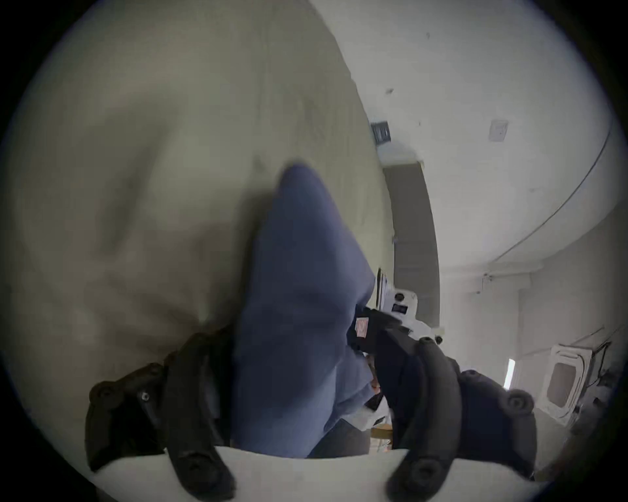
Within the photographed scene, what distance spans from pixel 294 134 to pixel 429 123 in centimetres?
124.3

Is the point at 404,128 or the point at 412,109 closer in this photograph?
the point at 412,109

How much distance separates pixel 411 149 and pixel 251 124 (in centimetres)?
140.1

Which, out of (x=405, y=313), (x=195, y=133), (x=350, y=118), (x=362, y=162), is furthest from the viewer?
(x=362, y=162)

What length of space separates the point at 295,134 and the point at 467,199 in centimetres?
207.8

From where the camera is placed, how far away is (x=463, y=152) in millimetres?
963

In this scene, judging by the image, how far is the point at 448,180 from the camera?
127.9 cm

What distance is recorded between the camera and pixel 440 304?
0.821 metres

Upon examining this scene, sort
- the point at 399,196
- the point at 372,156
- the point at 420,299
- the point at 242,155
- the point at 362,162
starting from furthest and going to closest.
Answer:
1. the point at 399,196
2. the point at 420,299
3. the point at 372,156
4. the point at 362,162
5. the point at 242,155

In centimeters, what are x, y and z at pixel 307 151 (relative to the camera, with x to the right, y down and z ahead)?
(-0.7, -9.6, 16.2)

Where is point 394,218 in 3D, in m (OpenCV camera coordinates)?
(0.485, -0.199, 1.045)

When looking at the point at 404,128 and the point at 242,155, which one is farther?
the point at 404,128

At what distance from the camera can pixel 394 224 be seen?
3.401ft

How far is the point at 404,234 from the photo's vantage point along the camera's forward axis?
0.998 metres

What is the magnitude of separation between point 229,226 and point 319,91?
0.243m

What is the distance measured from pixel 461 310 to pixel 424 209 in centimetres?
427.2

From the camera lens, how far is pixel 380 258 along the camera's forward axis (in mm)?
668

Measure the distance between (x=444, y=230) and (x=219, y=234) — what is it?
2.727m

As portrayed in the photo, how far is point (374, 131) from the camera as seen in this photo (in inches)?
39.79

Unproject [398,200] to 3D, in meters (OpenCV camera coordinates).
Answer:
(0.532, -0.323, 1.075)

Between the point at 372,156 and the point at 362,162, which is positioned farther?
the point at 372,156

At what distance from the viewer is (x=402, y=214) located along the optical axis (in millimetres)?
1039

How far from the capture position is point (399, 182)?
3.653ft
